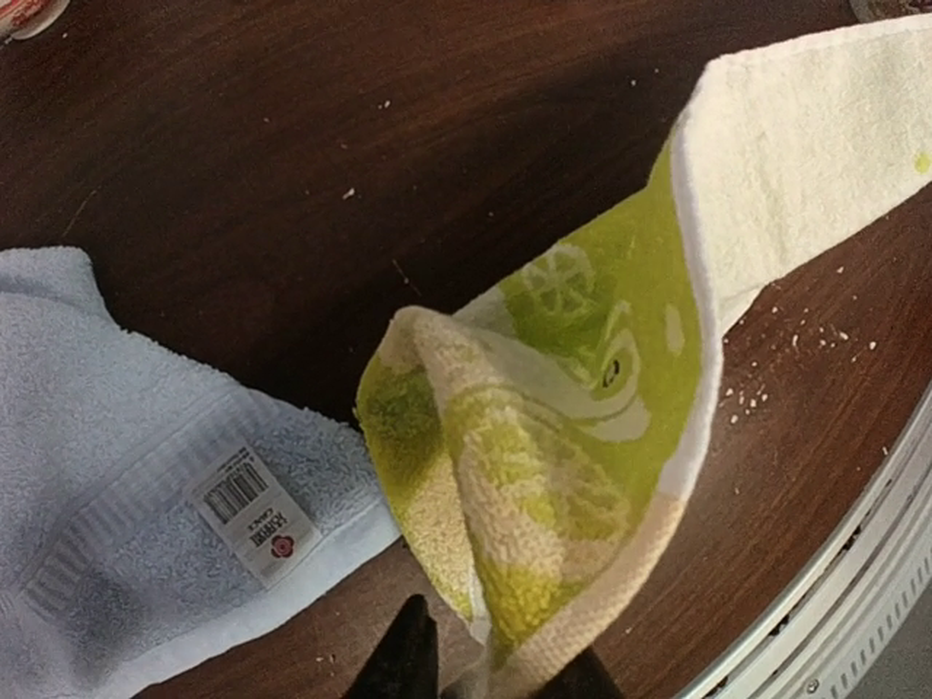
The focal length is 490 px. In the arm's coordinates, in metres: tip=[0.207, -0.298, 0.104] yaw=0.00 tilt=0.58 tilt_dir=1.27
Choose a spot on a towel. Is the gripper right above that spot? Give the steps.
Towel: at (182, 508)
Going straight down, the gripper lands at: (443, 542)
Error right in the image ≈ -0.094 m
Error up in the image ≈ 0.008 m
Image right, in the arm's axes = (cos(yaw), sin(yaw)) = (cos(0.00), sin(0.00)) = (1.000, 0.000)
Image up, in the arm's axes = (-sin(yaw), cos(yaw)) = (0.000, 1.000)
Move = error right × image right + error up × image up = -0.094 × (1.000, 0.000) + 0.008 × (0.000, 1.000) = (-0.094, 0.008) m
Target = tip + move = (0.207, -0.298) + (-0.094, 0.008) = (0.113, -0.290) m
Distance to move = √((-0.094)² + 0.008²) = 0.094 m
Lined up (within 0.02 m)? 0.094 ≥ 0.02, so no
